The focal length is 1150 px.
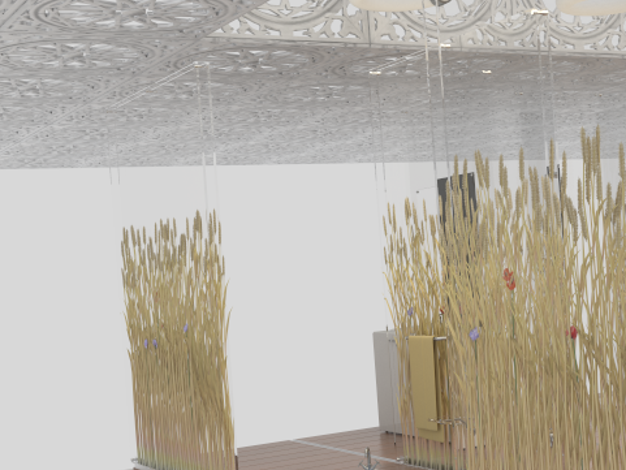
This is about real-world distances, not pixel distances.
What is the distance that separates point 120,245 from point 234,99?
6.28 ft

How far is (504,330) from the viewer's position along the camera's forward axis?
14.3ft

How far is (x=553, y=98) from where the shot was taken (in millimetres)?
4044

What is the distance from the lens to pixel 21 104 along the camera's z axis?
9.33 meters

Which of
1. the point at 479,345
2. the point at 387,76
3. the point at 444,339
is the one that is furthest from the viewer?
the point at 387,76

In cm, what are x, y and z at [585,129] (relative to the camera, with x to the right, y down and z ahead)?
(93, -36, 390)

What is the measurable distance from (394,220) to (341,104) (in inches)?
126

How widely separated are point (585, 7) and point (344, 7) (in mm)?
4040

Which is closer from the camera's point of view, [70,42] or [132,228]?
[70,42]

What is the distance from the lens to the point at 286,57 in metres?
8.08

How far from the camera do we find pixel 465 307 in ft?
15.1

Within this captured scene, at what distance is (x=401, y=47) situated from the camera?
7975 mm

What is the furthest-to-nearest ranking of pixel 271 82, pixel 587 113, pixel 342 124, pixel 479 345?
pixel 342 124, pixel 271 82, pixel 479 345, pixel 587 113

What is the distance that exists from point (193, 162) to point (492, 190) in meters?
3.08

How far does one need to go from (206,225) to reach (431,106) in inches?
100

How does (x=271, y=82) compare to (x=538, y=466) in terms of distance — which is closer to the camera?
(x=538, y=466)

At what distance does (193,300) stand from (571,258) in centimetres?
365

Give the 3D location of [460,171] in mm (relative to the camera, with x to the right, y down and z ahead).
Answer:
(586, -254, 4581)

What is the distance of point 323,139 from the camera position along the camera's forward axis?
13.1 metres

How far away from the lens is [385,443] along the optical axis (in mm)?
8500

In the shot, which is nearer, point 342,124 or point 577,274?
point 577,274

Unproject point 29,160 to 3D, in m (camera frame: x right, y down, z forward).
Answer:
(-3.18, -0.83, 13.23)

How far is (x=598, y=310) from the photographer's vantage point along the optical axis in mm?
3880
